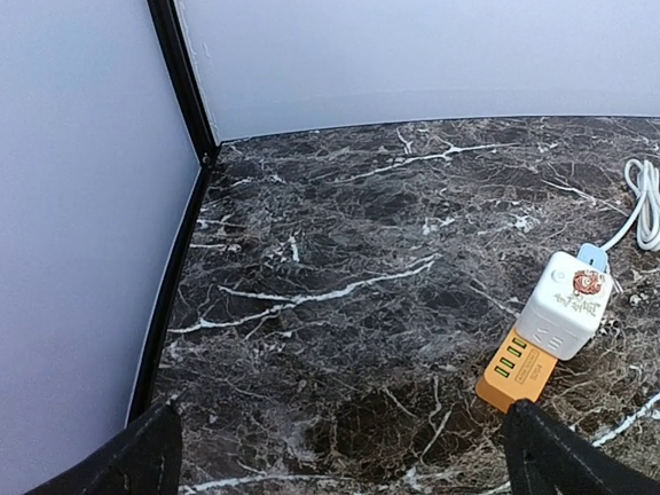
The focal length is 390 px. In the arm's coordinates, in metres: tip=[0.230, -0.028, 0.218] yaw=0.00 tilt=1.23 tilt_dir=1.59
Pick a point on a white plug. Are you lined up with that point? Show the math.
White plug: pixel (562, 314)
Going straight down, the gripper lands: below the picture
Error right in the picture ≈ 0.146 m
Error up in the picture ≈ 0.100 m
Picture right, in the arm's axes = (cos(yaw), sin(yaw)) = (cos(0.00), sin(0.00)) = (1.000, 0.000)
Picture up, in the arm's axes = (-sin(yaw), cos(yaw)) = (0.000, 1.000)
Move = error right × picture right + error up × picture up = 0.146 × (1.000, 0.000) + 0.100 × (0.000, 1.000) = (0.146, 0.100) m
Target = tip + move = (0.230, -0.028) + (0.146, 0.100) = (0.376, 0.072) m
Length of the move = √(0.146² + 0.100²) = 0.177 m
Lined up (within 0.02 m)? 0.177 ≥ 0.02, so no
